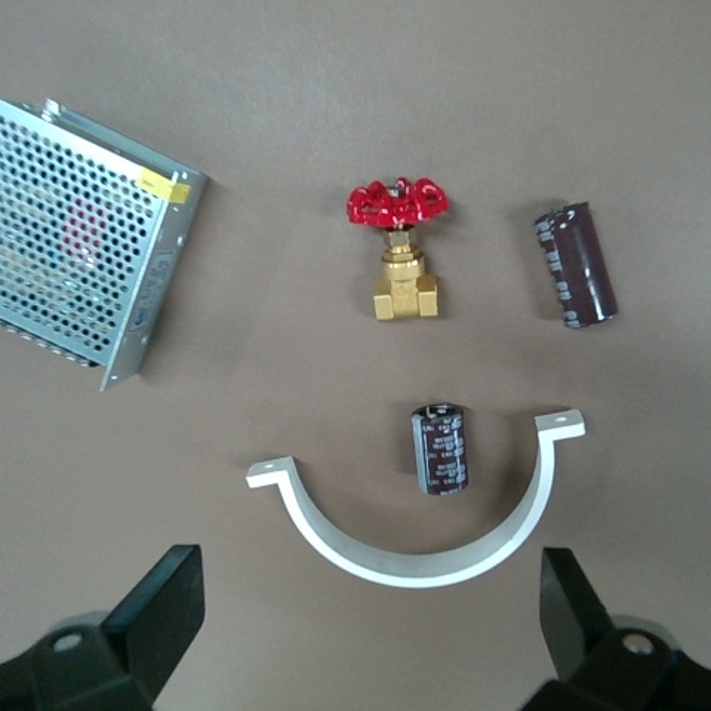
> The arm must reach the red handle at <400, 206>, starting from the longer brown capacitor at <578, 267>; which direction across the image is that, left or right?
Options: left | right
left
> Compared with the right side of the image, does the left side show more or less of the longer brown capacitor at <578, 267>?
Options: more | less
less
